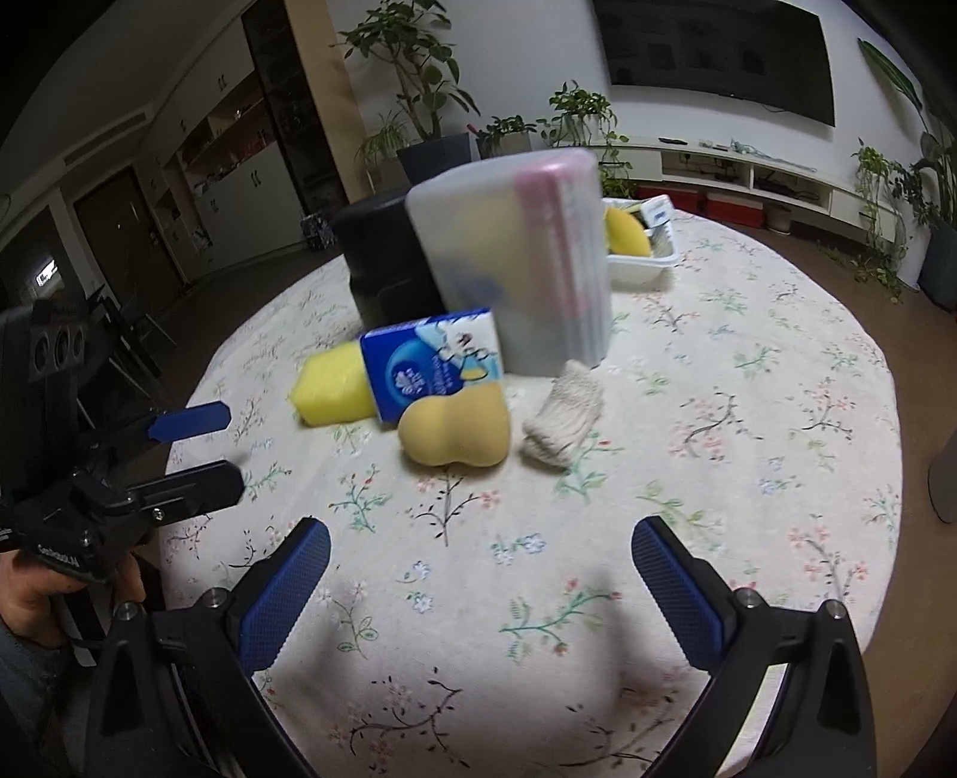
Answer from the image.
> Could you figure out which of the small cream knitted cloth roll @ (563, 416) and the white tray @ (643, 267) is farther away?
the white tray
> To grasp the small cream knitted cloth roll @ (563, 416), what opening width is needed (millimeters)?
25mm
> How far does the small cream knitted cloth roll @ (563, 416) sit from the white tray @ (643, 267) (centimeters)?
17.2cm
